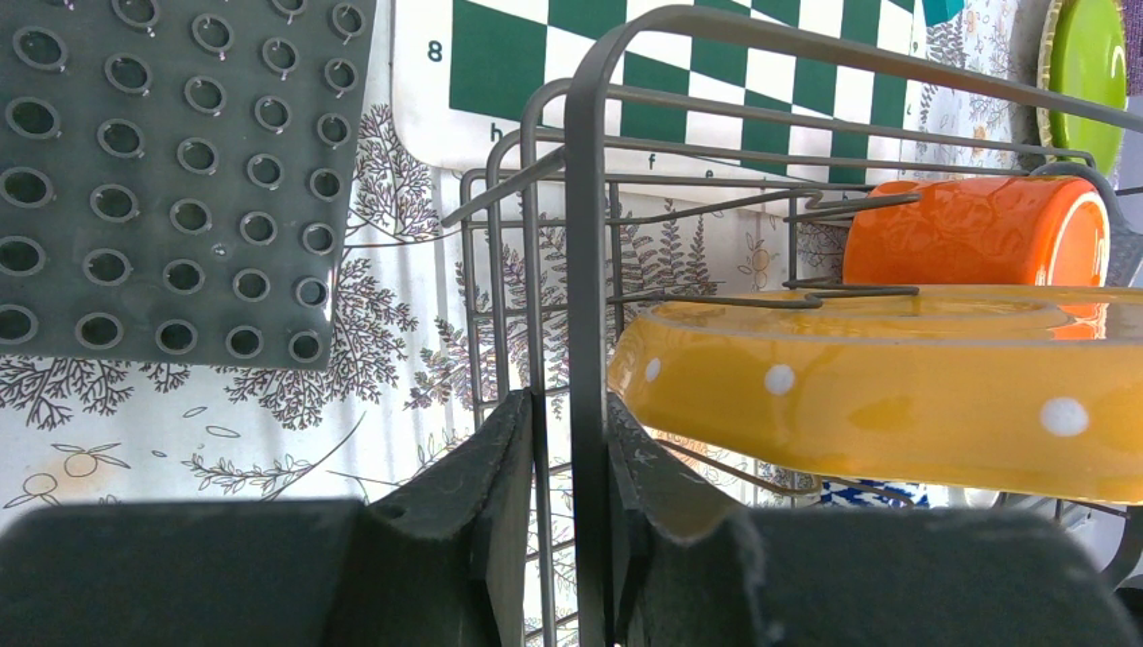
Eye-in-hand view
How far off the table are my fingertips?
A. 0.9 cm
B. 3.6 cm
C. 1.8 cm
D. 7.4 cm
D.
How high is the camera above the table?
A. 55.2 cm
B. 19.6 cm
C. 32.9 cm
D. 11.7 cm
B.
